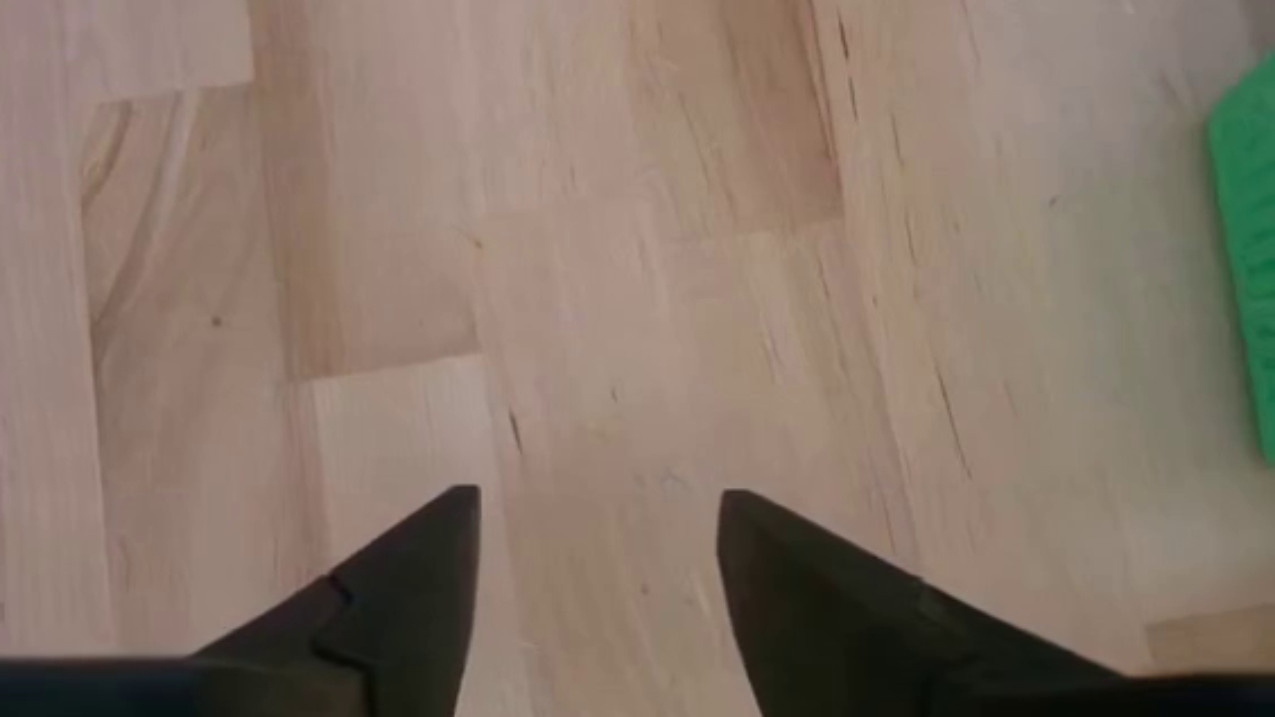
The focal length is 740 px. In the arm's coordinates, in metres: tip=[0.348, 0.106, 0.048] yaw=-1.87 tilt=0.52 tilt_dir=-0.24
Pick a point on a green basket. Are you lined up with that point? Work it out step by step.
Green basket: at (1242, 123)
Spot straight below the gripper: (600, 510)
Error right in the image ≈ 0.146 m
Error up in the image ≈ 0.086 m
Image right, in the arm's axes = (cos(yaw), sin(yaw)) = (cos(-1.87), sin(-1.87)) = (-0.295, -0.956)
Image up, in the arm's axes = (-sin(yaw), cos(yaw)) = (0.956, -0.295)
Move = error right * image right + error up * image up = 0.146 * (-0.295, -0.956) + 0.086 * (0.956, -0.295) = (0.039, -0.165) m
New position = tip + move = (0.348, 0.106) + (0.039, -0.165) = (0.387, -0.059) m
Length of the move = sqrt(0.039^2 + (-0.165)^2) = 0.170 m
Lined up (within 0.02 m)? 0.170 >= 0.02, so no
